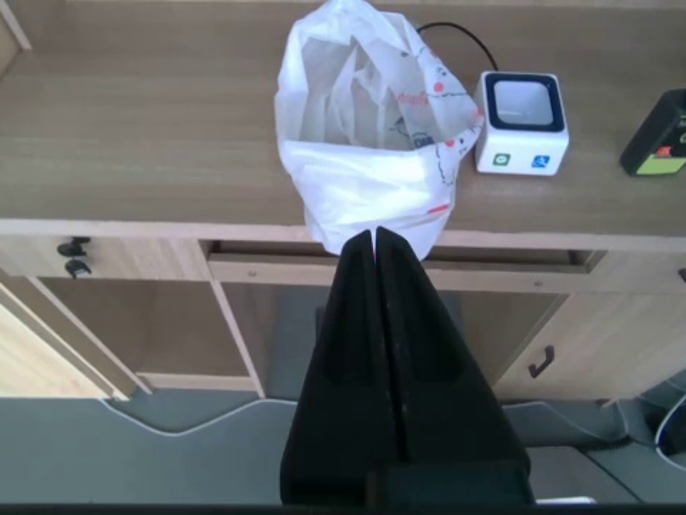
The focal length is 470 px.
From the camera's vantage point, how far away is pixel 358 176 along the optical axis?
1.447ft

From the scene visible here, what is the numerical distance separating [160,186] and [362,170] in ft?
0.793

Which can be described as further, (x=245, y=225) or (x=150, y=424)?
(x=150, y=424)

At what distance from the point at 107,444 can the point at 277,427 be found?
1.213 feet

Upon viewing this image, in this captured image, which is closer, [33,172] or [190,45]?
[33,172]

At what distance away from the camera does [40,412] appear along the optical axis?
1.050m

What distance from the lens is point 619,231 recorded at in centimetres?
52.2

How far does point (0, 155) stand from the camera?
553 mm

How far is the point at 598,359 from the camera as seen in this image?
2.687ft

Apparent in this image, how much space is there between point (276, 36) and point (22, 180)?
15.92 inches

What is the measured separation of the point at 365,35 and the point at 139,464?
0.935m

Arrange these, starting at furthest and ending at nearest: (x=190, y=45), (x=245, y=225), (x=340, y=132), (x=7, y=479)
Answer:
(x=7, y=479) > (x=190, y=45) > (x=340, y=132) > (x=245, y=225)

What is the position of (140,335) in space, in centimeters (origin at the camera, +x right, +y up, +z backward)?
(-42.9, -16.6, -99.1)

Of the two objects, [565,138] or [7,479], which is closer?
[565,138]

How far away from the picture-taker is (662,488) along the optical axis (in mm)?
996

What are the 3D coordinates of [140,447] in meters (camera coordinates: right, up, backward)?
(-0.439, -0.411, -1.008)

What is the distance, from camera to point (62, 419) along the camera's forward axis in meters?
1.039

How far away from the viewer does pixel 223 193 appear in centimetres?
52.9

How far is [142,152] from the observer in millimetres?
564

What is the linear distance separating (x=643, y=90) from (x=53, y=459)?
1262 mm

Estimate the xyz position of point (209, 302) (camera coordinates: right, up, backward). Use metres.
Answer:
(-0.307, -0.105, -1.079)

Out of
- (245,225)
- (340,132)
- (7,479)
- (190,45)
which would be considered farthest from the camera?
(7,479)

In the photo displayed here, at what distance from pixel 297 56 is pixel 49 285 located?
48.5 centimetres
